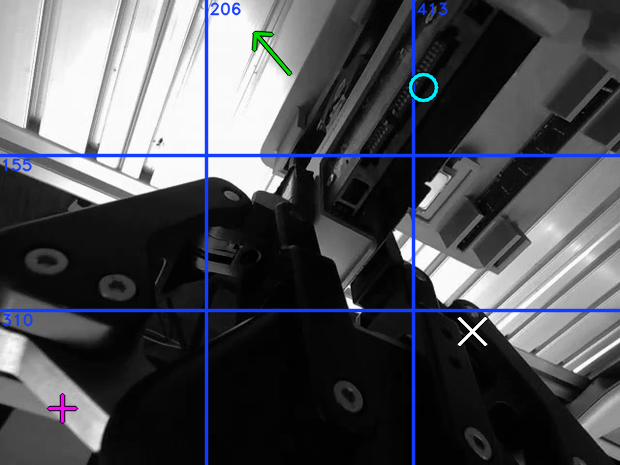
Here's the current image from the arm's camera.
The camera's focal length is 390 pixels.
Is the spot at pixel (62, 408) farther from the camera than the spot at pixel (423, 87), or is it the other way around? I'd go with the spot at pixel (423, 87).
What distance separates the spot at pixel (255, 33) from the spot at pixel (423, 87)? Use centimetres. 15.9cm or so.
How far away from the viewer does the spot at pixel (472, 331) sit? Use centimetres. Around 11.3cm.
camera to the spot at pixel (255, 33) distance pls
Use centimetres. The spot at pixel (255, 33) sits about 23.1cm away.
